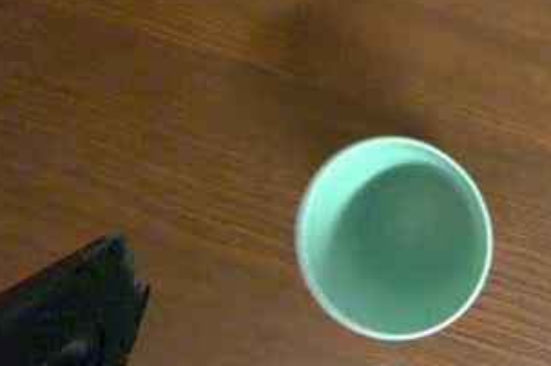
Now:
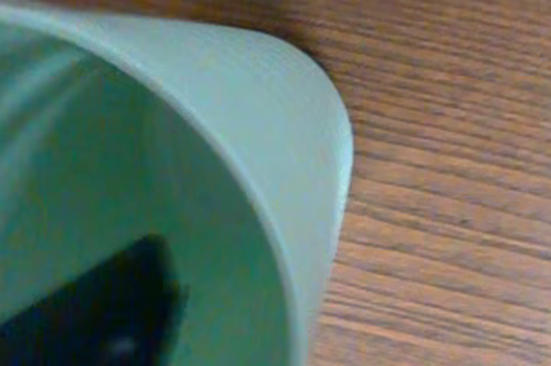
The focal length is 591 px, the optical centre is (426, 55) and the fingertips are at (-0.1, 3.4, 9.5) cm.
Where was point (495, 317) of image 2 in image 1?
[536, 337]
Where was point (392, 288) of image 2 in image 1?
[482, 317]
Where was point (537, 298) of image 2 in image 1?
out of view
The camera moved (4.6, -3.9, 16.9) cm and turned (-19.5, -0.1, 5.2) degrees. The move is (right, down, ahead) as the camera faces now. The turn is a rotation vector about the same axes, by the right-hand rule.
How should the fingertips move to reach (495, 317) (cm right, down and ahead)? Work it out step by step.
In image 1: (536, 337)
Lens distortion: small
Corrected for the turn = (536, 337) rotated by (19.5, 0.1, -5.2) degrees = (541, 108)
Disparity in y = 108 − 317 = -209 px
Pixels from centre = 108 − 55 = 53 px
Depth = (focal length × move down − pixels from centre × move ahead) ÷ disparity = (591 × (-3.9) − 53 × 16.9) ÷ (-209) = (-2304.9 − 895.7) ÷ (-209) = -3200.6 ÷ (-209) = 15.3 cm
Right of the camera = (x − centre x) × depth ÷ focal length = (495 − 426) × 15.3 ÷ 591 = 1.8 cm
Down from the camera = (y − centre y) × depth ÷ focal length = (317 − 55) × 15.3 ÷ 591 = 6.8 cm
Offset = (right, down, depth) − fingertips = (1.8, 6.8, 15.3) − (-0.1, 3.4, 9.5) = (1.9, 3.4, 5.8) cm
Is that point where the fingertips would close? no
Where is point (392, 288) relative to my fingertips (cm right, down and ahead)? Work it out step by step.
In image 1: (482, 317)
Lens distortion: small
Corrected for the turn = (482, 317) rotated by (19.5, 0.1, -5.2) degrees = (491, 95)
Disparity in y = 95 − 288 = -193 px
Pixels from centre = 95 − 55 = 40 px
Depth = (focal length × move down − pixels from centre × move ahead) ÷ disparity = (591 × (-3.9) − 40 × 16.9) ÷ (-193) = (-2304.9 − 676) ÷ (-193) = -2980.9 ÷ (-193) = 15.4 cm
Right of the camera = (x − centre x) × depth ÷ focal length = (392 − 426) × 15.4 ÷ 591 = -0.9 cm
Down from the camera = (y − centre y) × depth ÷ focal length = (288 − 55) × 15.4 ÷ 591 = 6.1 cm
Offset = (right, down, depth) − fingertips = (-0.9, 6.1, 15.4) − (-0.1, 3.4, 9.5) = (-0.8, 2.7, 5.9) cm
Is that point where the fingertips would close? no
